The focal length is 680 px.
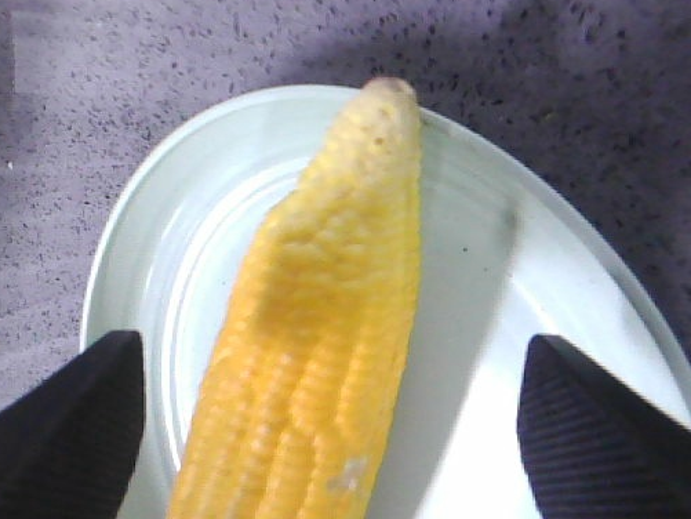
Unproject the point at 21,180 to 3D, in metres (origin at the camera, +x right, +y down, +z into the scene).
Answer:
(-0.144, -0.035, 0.302)

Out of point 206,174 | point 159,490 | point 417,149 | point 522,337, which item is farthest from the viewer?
point 159,490

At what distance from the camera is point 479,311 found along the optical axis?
162 millimetres

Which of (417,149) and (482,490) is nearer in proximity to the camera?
(417,149)

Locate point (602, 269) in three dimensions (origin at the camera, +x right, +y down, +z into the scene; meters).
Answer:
(0.049, 0.002, 0.133)

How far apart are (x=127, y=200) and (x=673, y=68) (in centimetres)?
15.1

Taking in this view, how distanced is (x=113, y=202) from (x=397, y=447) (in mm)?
147

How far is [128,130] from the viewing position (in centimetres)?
24.9

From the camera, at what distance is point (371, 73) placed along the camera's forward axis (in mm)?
177

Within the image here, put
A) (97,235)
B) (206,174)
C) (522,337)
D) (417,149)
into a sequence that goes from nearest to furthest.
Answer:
1. (417,149)
2. (522,337)
3. (206,174)
4. (97,235)

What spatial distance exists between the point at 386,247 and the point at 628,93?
0.06 meters

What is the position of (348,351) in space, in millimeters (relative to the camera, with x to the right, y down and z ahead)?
(1, 18, 135)

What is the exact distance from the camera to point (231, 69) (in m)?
0.21

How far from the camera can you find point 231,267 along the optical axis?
0.21 metres

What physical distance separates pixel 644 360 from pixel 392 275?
5.1 cm

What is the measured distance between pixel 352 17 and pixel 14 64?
0.612 feet

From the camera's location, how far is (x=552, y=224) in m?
0.14

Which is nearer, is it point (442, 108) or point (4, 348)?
point (442, 108)

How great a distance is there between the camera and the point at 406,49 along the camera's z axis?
0.17 meters

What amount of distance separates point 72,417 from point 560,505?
0.07 meters

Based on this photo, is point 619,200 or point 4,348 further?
point 4,348

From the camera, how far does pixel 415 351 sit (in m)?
0.17

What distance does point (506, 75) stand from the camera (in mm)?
154
